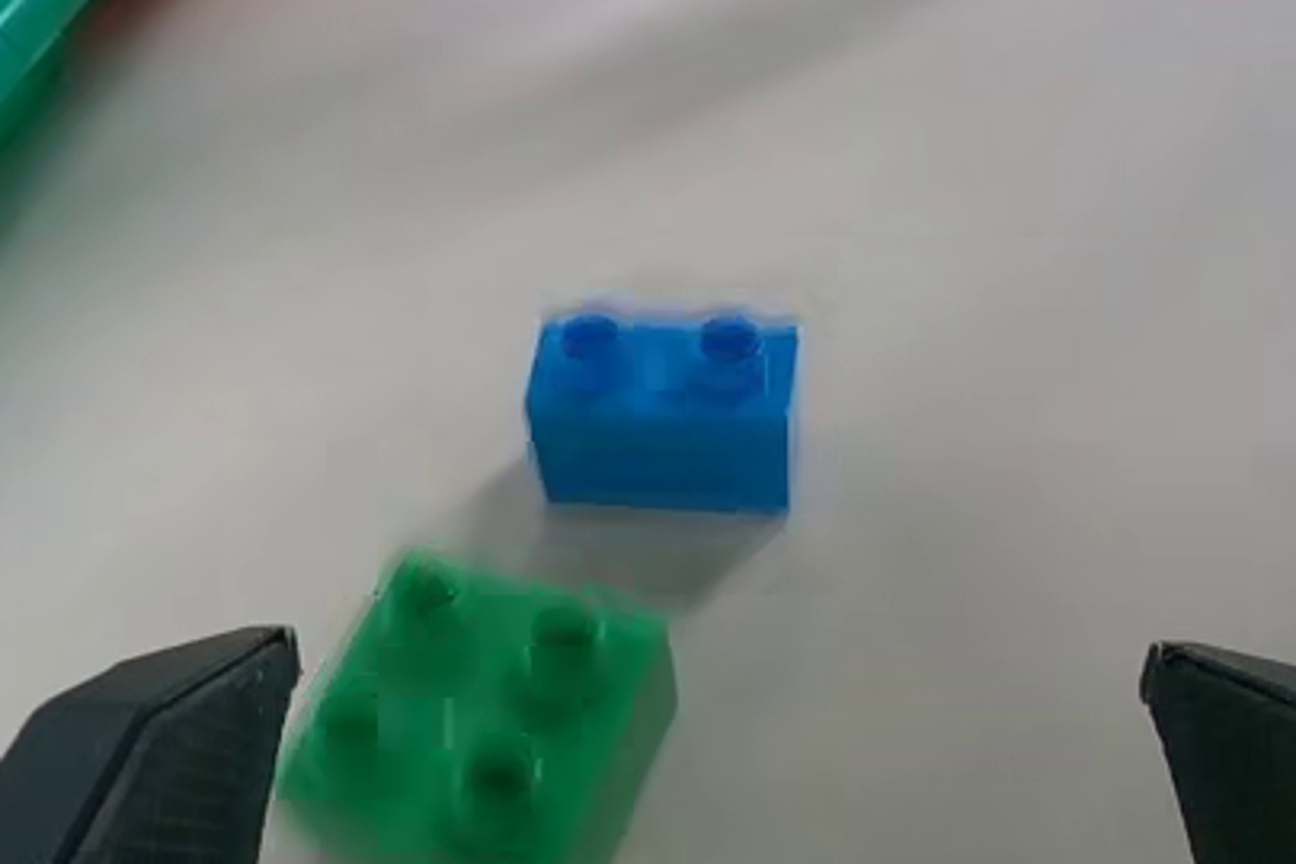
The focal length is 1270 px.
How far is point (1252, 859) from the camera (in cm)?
8.6
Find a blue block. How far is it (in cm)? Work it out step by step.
Position in the image: (664, 411)
Edges: (525, 404), (790, 416)
Size in pixels = √((790 − 525)² + (416 − 404)²) = 265 px
Real size ≈ 3.2 cm
Distance = focal length × real size ÷ size in pixels = 1270 × 3.2 ÷ 265 = 15.3 cm
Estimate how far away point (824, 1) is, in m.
0.211
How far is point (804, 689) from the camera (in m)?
0.141
